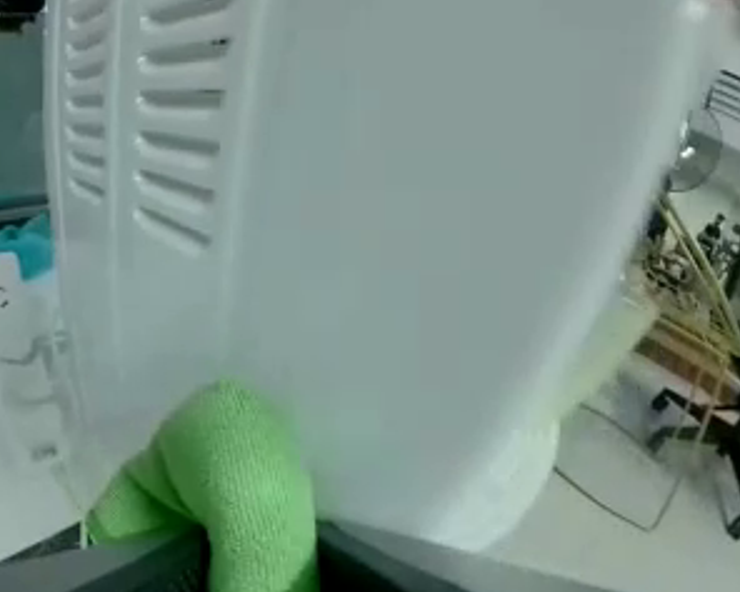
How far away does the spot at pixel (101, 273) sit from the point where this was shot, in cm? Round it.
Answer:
Approximately 15 centimetres.
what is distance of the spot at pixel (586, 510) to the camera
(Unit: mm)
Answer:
Roughly 795 millimetres.
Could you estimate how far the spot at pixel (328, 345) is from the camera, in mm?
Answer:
It's 88 millimetres away.
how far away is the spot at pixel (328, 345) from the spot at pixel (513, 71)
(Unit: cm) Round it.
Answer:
About 7 centimetres, straight-line.
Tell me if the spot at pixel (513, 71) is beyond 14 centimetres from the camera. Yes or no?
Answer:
No.
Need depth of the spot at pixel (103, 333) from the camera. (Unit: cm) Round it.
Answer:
About 17 centimetres.
